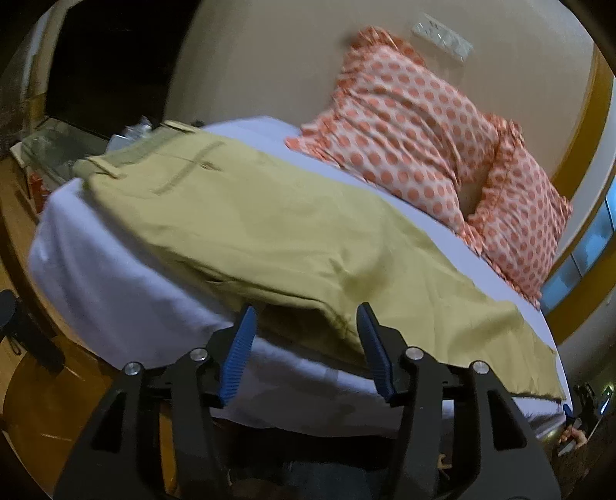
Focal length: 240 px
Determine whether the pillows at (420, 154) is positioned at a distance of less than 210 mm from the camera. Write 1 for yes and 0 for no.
0
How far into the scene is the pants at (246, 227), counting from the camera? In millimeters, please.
187 mm
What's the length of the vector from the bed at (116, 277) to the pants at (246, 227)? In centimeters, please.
11.5 cm
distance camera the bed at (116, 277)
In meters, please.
0.135 m
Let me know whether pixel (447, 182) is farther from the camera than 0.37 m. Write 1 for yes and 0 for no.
1
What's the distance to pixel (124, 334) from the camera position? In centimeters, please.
15.3 cm
